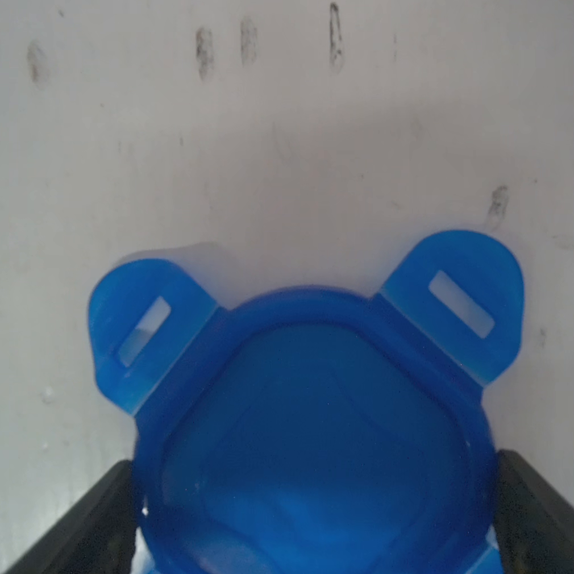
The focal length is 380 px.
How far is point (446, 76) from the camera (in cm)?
9.1
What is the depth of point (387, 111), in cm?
9.1
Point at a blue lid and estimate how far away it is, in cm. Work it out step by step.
Location: (315, 450)
Opposite edges: (123, 408), (481, 408)
Span in pixels = 481 - 123 = 358 px
True span ≈ 8.3 cm
Depth = focal length × true span / span in pixels = 380 × 8.3 / 358 = 8.8 cm
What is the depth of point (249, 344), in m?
0.089
